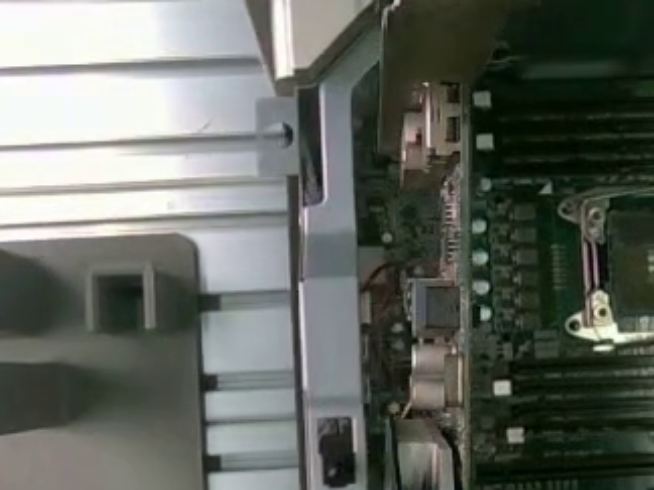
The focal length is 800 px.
The distance from the camera to the surface at column 93, row 111 comes out to 42.1 cm.
The surface at column 376, row 180 sits 38.7 cm from the camera.
The depth of the surface at column 192, row 55 is 42.0 cm.
From where the picture was taken, the surface at column 162, row 178 is about 41.4 cm away.
The segment joining the surface at column 93, row 111 and the surface at column 247, row 482 has a length of 20.2 cm.
The distance from the camera to the surface at column 136, row 138 comes out to 41.8 cm.
